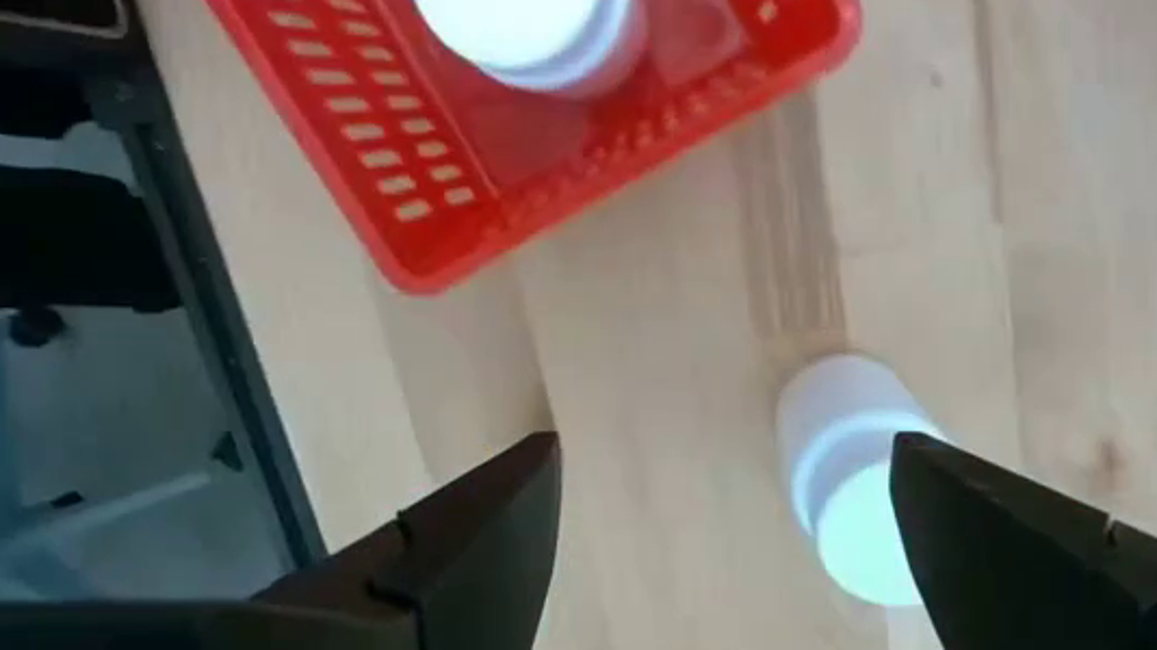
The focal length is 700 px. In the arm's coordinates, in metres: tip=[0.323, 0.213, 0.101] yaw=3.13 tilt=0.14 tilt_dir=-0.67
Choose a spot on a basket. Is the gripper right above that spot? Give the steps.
Basket: at (607, 163)
Spot straight below the gripper: (726, 304)
Error right in the image ~ -0.026 m
Error up in the image ~ 0.043 m
Image right, in the arm's axes = (cos(yaw), sin(yaw)) = (cos(3.13), sin(3.13)) = (-1.000, 0.012)
Image up, in the arm's axes = (-sin(yaw), cos(yaw)) = (-0.012, -1.000)
Move = error right * image right + error up * image up = -0.026 * (-1.000, 0.012) + 0.043 * (-0.012, -1.000) = (0.025, -0.043) m
Goal = tip + move = (0.323, 0.213) + (0.025, -0.043) = (0.348, 0.170) m
Length of the move = sqrt(0.025**2 + (-0.043)**2) = 0.050 m
Lined up (within 0.02 m)? 0.050 >= 0.02, so no
